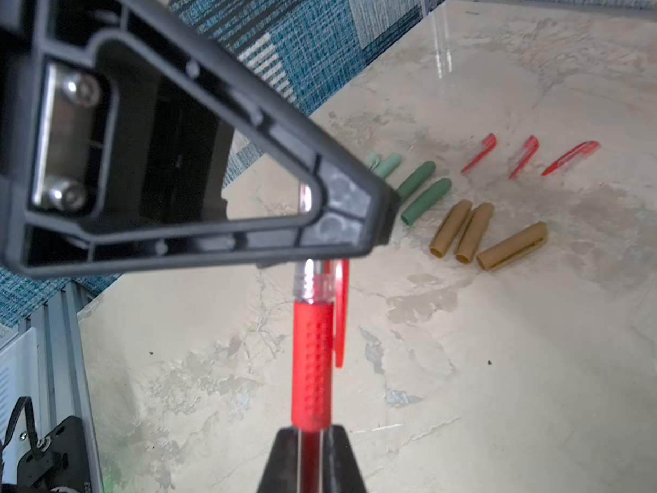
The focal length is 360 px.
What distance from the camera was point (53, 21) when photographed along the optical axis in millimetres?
70

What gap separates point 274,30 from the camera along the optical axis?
52.0 cm

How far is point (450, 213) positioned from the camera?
342 mm

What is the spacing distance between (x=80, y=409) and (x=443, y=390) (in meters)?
0.372

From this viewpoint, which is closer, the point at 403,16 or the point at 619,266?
the point at 619,266

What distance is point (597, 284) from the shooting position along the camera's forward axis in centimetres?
27.4

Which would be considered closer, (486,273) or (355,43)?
(486,273)

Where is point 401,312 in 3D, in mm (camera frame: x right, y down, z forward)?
(61, 52, 314)

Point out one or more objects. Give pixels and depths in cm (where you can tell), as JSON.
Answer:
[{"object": "mint caps", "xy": [387, 165]}, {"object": "red pen", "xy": [312, 364], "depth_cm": 8.8}]

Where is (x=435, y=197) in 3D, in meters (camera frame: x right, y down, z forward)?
(0.103, -0.045, 0.360)

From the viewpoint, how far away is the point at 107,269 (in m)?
0.080

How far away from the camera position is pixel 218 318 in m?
0.381

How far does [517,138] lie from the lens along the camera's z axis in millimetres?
376

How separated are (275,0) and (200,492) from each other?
1.798 ft

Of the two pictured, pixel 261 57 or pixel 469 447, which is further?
pixel 261 57

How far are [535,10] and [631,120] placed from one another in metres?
0.232

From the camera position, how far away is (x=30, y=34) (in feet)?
0.233

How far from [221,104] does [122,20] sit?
25 millimetres
